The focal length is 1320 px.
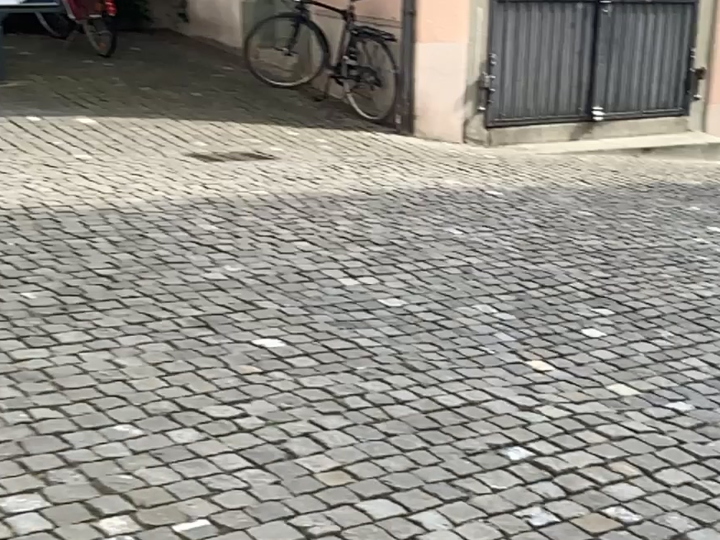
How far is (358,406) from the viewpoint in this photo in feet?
13.3

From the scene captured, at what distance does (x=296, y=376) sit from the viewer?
4319 mm

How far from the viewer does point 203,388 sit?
4.14 metres

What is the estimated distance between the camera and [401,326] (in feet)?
16.4

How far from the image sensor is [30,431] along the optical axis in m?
3.71

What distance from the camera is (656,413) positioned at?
4207mm

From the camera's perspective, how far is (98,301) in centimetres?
506
